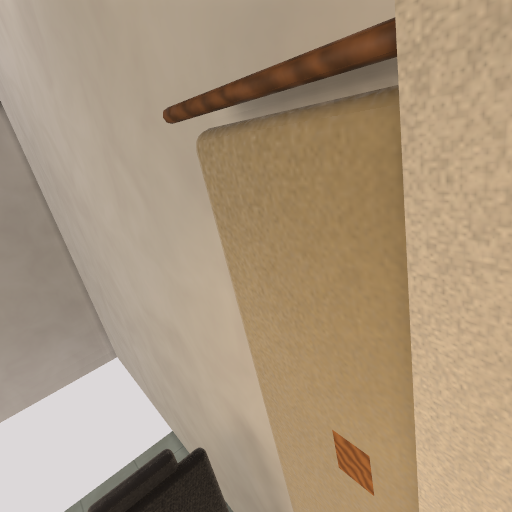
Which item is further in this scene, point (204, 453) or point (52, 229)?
point (52, 229)

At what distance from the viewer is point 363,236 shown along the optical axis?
29.9cm

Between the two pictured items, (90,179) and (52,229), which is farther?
(52,229)

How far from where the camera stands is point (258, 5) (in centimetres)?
44.6

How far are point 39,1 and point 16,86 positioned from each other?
46.60 inches

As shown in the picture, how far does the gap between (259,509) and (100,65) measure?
1.834 metres

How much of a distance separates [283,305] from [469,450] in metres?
0.240

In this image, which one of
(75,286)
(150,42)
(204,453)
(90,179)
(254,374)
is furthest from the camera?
(75,286)

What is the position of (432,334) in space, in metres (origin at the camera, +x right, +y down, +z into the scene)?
(0.129, 0.057, 0.247)

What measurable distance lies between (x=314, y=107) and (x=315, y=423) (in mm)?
437

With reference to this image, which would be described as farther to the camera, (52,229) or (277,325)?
(52,229)

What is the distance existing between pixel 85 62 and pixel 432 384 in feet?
3.912

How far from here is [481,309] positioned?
21.2 centimetres

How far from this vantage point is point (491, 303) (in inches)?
8.09

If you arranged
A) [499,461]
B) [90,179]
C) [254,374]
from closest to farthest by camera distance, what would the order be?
[499,461] → [254,374] → [90,179]

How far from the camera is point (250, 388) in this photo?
1.021m

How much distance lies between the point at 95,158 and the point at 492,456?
1.447 meters

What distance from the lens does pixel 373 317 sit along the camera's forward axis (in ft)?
1.077

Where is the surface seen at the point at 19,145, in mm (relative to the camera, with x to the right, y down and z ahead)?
(-2088, -976, 2983)

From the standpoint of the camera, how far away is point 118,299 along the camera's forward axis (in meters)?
2.230

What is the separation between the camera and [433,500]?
320mm

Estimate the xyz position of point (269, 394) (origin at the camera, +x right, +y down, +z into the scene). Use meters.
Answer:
(0.024, 0.245, 0.597)

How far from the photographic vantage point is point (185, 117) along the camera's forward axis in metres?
0.473
